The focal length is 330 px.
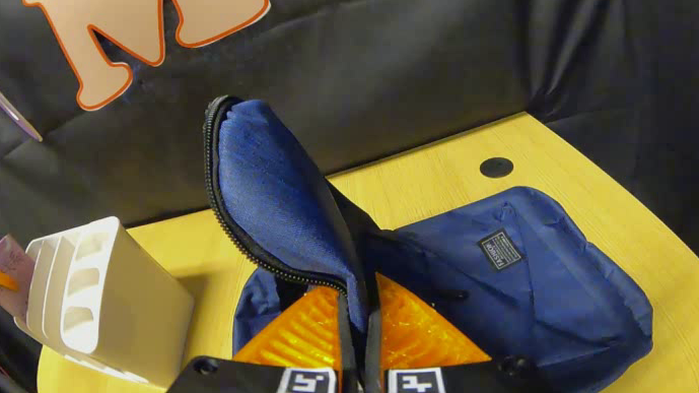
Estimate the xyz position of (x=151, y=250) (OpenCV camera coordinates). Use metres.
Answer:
(-0.398, 0.140, 0.564)

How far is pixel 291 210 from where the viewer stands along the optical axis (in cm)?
11.5

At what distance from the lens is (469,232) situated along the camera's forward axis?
34.3cm

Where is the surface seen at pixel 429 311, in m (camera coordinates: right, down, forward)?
(0.029, 0.050, 0.113)

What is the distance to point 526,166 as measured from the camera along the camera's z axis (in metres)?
0.434

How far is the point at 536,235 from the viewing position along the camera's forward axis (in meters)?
0.301

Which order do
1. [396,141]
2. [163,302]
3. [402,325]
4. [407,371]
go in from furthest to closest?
[396,141] → [163,302] → [402,325] → [407,371]

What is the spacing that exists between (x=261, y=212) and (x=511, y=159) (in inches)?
17.68

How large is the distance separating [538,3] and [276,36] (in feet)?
1.364

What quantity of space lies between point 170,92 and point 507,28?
0.532 m

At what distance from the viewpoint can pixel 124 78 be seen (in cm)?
35.8

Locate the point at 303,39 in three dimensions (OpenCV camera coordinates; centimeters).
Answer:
(-6.4, -23.5, 38.2)

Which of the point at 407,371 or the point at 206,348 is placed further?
the point at 206,348

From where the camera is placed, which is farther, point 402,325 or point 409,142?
point 409,142

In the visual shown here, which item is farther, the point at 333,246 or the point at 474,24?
the point at 474,24

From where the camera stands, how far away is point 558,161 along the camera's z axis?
16.36 inches

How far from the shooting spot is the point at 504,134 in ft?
1.670

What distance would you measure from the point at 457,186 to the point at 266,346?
0.413 metres

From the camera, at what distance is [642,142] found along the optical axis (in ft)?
1.522

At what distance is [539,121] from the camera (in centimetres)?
53.7

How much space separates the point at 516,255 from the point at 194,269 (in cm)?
47.5

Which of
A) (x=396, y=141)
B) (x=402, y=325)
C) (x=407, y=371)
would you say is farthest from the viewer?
(x=396, y=141)

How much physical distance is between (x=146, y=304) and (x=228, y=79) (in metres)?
0.356
